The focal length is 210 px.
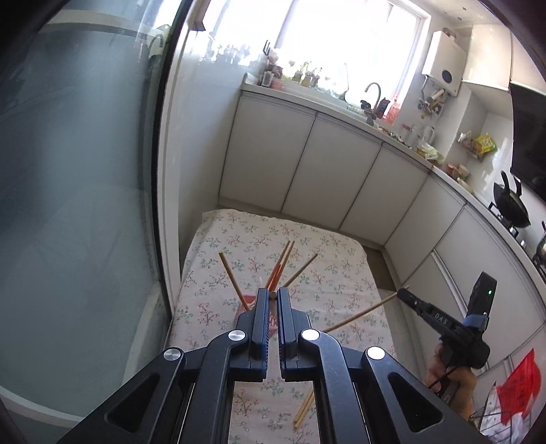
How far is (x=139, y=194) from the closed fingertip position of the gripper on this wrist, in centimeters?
20.6

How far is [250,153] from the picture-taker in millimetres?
1078

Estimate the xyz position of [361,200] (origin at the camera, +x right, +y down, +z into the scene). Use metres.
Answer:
(0.538, -0.243, 1.206)

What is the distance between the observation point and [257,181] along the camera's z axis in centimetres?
118.1

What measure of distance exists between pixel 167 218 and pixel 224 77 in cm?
62.3

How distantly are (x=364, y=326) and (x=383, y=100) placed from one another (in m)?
1.606

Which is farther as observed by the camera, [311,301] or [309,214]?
[309,214]

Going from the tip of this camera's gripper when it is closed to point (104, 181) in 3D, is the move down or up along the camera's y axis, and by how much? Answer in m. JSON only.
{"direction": "up", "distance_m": 0.087}

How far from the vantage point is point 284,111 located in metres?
0.925

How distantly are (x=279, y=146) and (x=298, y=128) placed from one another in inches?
5.48

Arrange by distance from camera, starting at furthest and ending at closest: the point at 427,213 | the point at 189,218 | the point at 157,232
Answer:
the point at 427,213, the point at 189,218, the point at 157,232

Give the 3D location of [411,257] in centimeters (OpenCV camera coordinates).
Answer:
(83.8, 10.5, 109.3)

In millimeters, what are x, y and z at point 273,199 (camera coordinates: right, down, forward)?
(-4, -241, 1250)

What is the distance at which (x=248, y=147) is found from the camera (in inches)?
41.64

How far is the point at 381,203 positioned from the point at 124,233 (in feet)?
4.365

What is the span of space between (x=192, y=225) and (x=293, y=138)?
672 mm

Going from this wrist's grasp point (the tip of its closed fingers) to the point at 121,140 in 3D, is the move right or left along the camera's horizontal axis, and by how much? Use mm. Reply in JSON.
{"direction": "left", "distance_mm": 141}

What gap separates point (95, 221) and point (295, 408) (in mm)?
461

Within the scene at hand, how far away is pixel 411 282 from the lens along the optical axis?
1.044 m

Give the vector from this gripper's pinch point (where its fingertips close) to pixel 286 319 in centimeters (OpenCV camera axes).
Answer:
(0.6, 0.2, -3.8)

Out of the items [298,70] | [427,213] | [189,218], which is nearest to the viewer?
[189,218]

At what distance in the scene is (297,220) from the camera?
4.362 feet

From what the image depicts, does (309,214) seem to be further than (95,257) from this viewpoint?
Yes

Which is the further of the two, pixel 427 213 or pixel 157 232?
pixel 427 213

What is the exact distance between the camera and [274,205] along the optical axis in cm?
127.7

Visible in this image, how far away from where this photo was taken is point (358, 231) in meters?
1.358

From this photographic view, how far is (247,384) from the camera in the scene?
35.1cm
